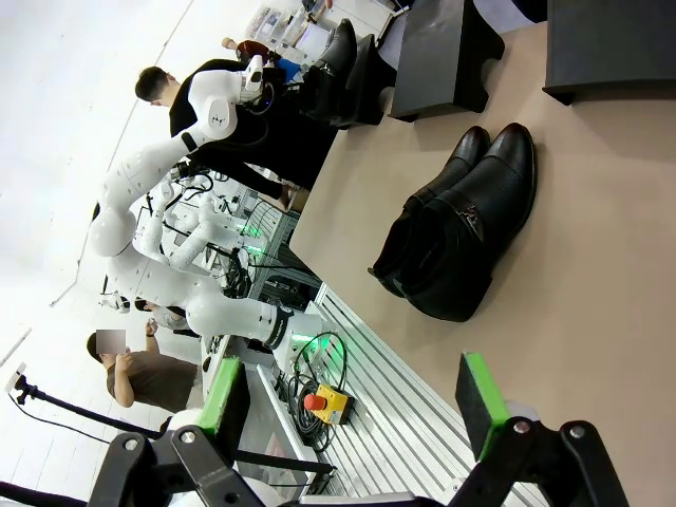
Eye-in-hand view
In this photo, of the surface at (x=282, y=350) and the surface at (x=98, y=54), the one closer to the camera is the surface at (x=282, y=350).
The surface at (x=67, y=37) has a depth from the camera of 2891 millimeters.
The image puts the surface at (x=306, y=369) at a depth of 1052 millimeters.
